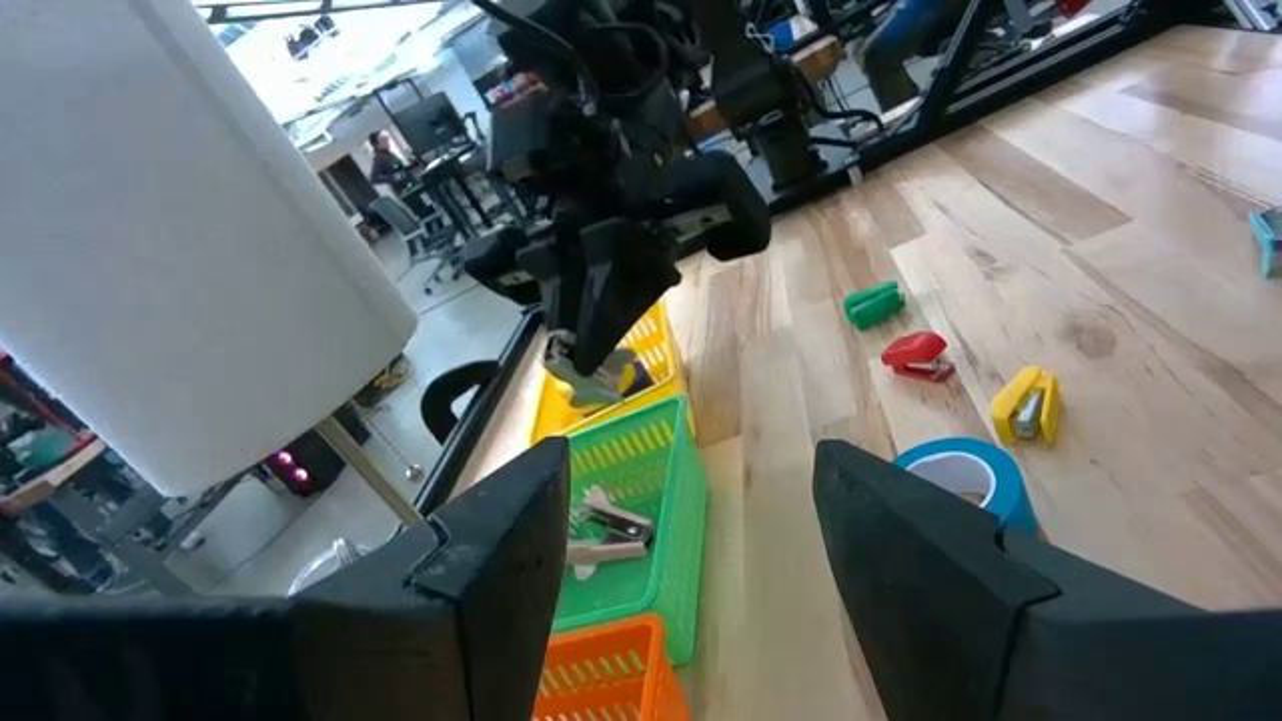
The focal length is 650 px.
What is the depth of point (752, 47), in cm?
62.2
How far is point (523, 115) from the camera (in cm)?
32.7
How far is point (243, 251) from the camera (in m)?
0.279
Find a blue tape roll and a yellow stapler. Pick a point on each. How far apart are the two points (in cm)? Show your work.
Blue tape roll: pixel (968, 467), depth ≈ 28.2 cm
Yellow stapler: pixel (1026, 401), depth ≈ 30.6 cm
Gap in the image plane ≈ 4.8 cm
Depth gap = 30.6 - 28.2 = 2.4 cm
Straight-line distance = √(gap in the image plane² + depth gap²) = √(4.8² + 2.4²) = 5.4 cm
